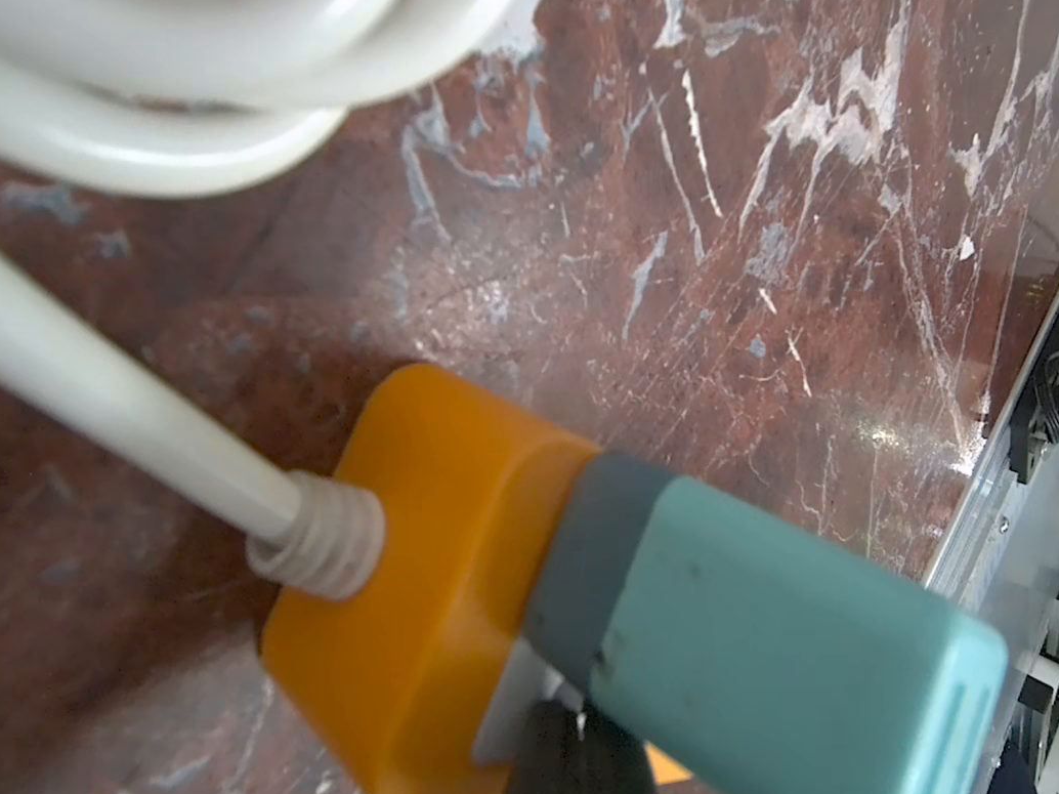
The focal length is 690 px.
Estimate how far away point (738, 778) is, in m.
0.066
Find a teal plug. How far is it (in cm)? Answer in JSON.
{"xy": [801, 674], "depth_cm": 6.6}
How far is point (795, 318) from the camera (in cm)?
19.0
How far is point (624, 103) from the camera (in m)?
0.123
